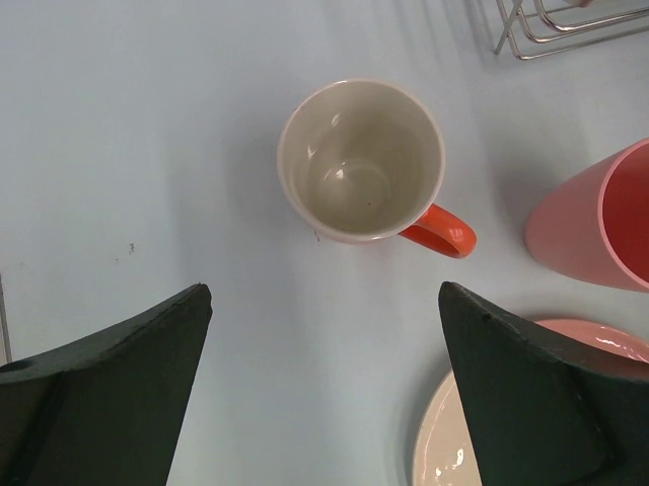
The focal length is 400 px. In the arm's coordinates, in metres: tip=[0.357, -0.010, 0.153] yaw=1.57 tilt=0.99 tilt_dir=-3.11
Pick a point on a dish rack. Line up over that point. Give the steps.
Dish rack: pixel (560, 27)
Where the gripper would land: (335, 291)
Gap right in the image ≈ 0.170 m
Gap up in the image ≈ 0.194 m
Image right, in the arm's axes = (cos(yaw), sin(yaw)) = (cos(1.57), sin(1.57)) = (0.001, 1.000)
Image up, in the arm's axes = (-sin(yaw), cos(yaw)) = (-1.000, 0.001)
Move = gap right × image right + gap up × image up = 0.170 × (0.001, 1.000) + 0.194 × (-1.000, 0.001) = (-0.194, 0.170) m
Target = tip + move = (0.357, -0.010) + (-0.194, 0.170) = (0.163, 0.160) m
Distance to move = √((-0.194)² + 0.170²) = 0.258 m
Lined up before moving (within 0.02 m)? 0.258 ≥ 0.02, so no
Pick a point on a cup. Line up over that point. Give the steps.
Cup: pixel (361, 157)
Where the gripper would land: (335, 291)
Gap right in the image ≈ 0.020 m
Gap up in the image ≈ 0.095 m
Image right, in the arm's axes = (cos(yaw), sin(yaw)) = (cos(1.57), sin(1.57)) = (0.001, 1.000)
Image up, in the arm's axes = (-sin(yaw), cos(yaw)) = (-1.000, 0.001)
Move = gap right × image right + gap up × image up = 0.020 × (0.001, 1.000) + 0.095 × (-1.000, 0.001) = (-0.095, 0.020) m
Target = tip + move = (0.357, -0.010) + (-0.095, 0.020) = (0.262, 0.010) m
Distance to move = √((-0.095)² + 0.020²) = 0.097 m
Lined up before moving (within 0.02 m)? 0.097 ≥ 0.02, so no
